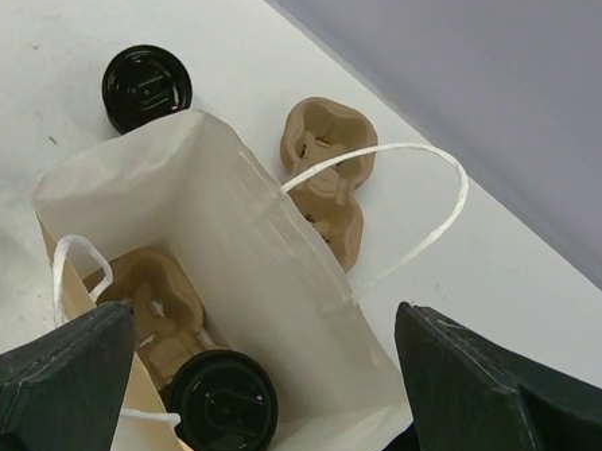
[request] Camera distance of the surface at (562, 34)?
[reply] 557 millimetres
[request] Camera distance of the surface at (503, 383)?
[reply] 86 millimetres
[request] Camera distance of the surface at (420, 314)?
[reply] 127 millimetres
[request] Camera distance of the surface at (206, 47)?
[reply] 668 millimetres
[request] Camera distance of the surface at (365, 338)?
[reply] 312 millimetres
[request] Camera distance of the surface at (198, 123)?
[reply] 324 millimetres
